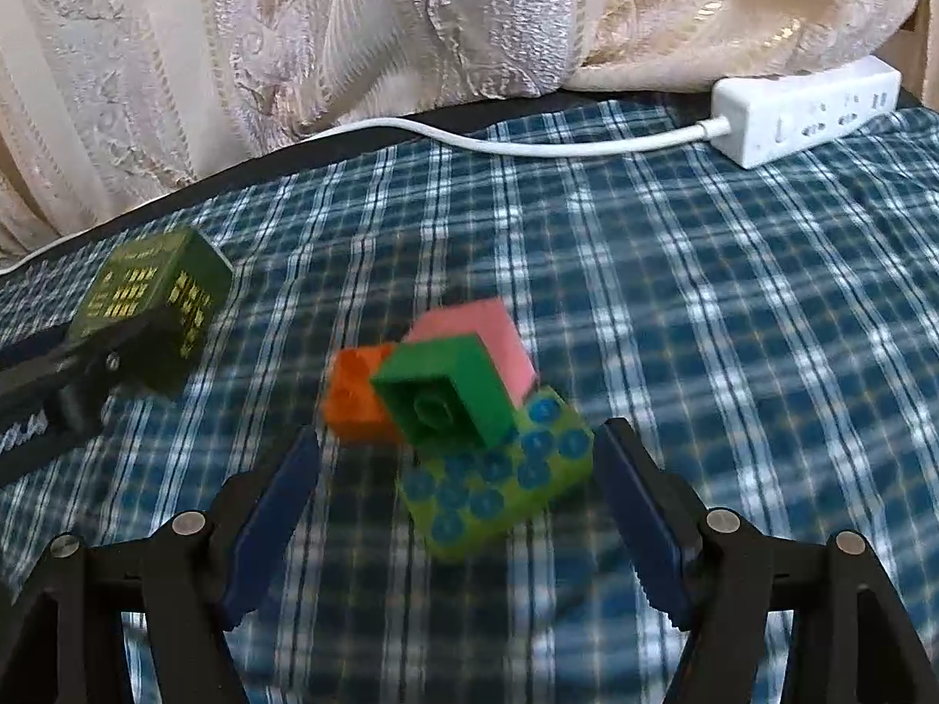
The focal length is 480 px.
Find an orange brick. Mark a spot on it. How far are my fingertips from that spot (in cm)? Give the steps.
Where the fingertips would meet: at (463, 430), depth ≈ 12.9 cm
Orange brick: at (355, 413), depth ≈ 15.6 cm
Forward = object depth − fingertip depth = 15.6 − 12.9 = 2.7 cm
Right of the fingertips ≈ -3.7 cm
Down from the fingertips ≈ 0.2 cm
Distance = √(forward² + right² + down²) = √(2.7² + (-3.7)² + 0.2²) = 4.6 cm
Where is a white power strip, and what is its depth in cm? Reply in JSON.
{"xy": [779, 117], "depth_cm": 20.4}
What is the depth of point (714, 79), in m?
0.22
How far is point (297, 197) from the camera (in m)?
0.31
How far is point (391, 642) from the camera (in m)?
0.12
